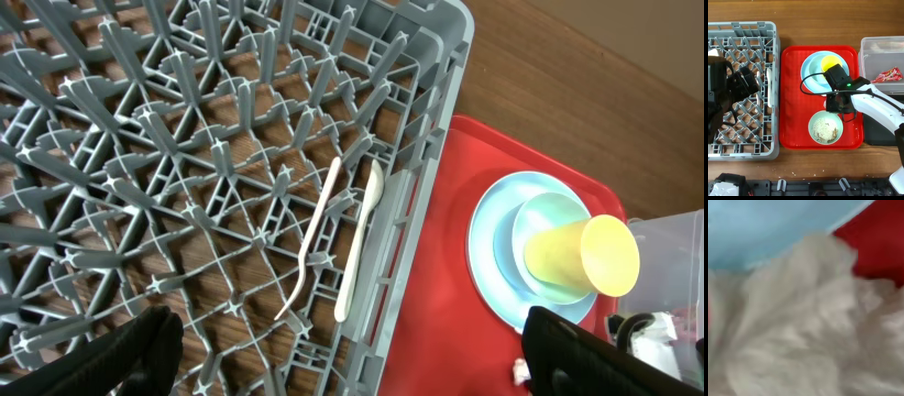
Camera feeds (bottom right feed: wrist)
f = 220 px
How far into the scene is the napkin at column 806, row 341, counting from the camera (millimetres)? 63 millimetres
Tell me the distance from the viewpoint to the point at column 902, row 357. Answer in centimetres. 7.1 centimetres
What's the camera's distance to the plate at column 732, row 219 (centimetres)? 8.2 centimetres
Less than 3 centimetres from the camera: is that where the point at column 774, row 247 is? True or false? false
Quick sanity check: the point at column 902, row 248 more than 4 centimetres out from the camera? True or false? true
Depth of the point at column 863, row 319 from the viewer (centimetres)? 7.3 centimetres
